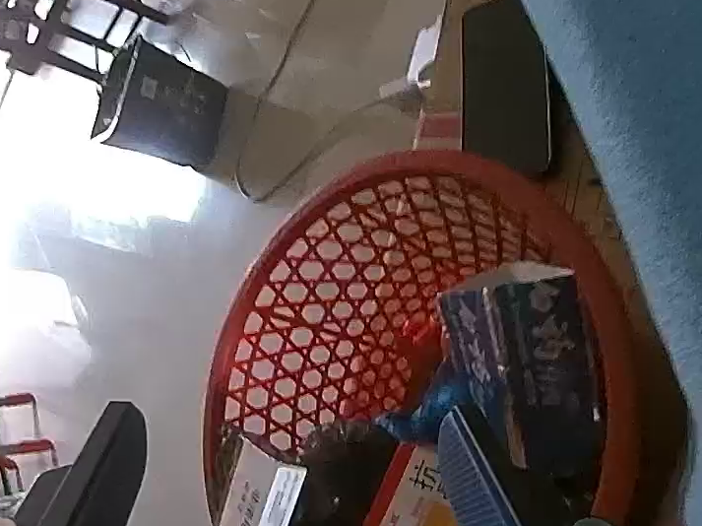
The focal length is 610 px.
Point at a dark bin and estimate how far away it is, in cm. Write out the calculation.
Position in the image: (159, 106)
Edges: (149, 153), (176, 58)
Apparent span = √((176 − 149)² + (153 − 58)²) = 99 px
True span ≈ 25.6 cm
Distance = focal length × true span ÷ apparent span = 610 × 25.6 ÷ 99 = 157.7 cm
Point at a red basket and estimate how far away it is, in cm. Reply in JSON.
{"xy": [328, 324], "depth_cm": 33.7}
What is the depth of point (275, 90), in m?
1.428
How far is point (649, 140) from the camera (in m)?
0.127
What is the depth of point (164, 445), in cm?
144.7
